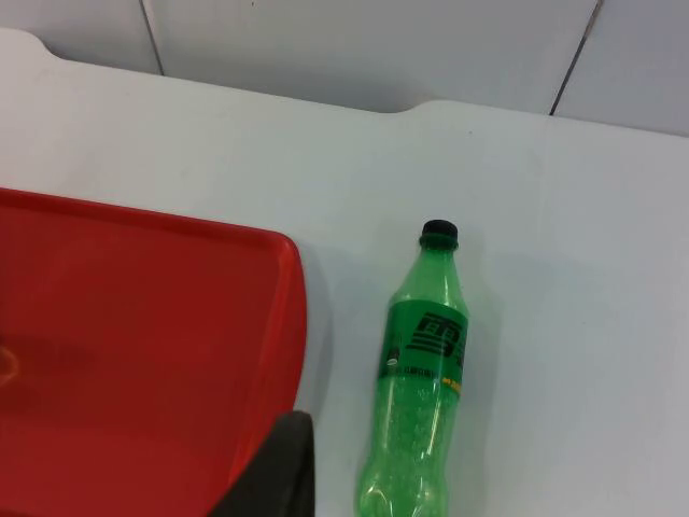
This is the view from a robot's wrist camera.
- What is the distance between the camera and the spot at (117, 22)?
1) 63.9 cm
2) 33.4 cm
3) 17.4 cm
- 1
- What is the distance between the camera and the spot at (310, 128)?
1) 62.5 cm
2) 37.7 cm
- 1
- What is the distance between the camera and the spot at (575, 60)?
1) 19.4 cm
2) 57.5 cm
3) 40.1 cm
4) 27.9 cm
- 2
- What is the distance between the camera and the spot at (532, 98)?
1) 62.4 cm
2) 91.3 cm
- 1
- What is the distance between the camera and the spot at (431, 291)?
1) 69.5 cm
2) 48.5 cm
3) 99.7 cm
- 2
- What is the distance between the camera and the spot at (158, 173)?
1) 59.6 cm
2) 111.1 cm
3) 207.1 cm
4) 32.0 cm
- 1
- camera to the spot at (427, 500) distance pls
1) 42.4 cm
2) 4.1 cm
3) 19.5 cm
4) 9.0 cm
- 1
